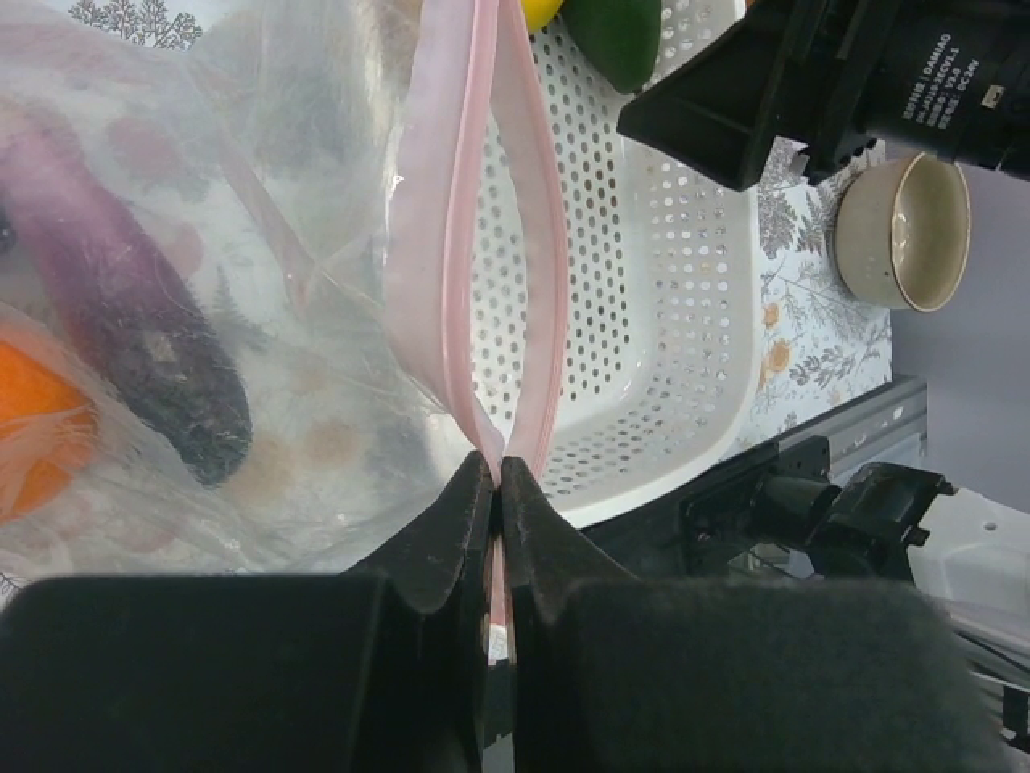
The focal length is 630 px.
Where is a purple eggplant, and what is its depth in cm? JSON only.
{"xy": [134, 321], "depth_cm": 28.0}
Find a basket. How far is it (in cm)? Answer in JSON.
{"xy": [663, 242], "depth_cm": 43.4}
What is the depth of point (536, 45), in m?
0.385
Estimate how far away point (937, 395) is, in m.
0.695
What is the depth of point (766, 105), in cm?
24.8
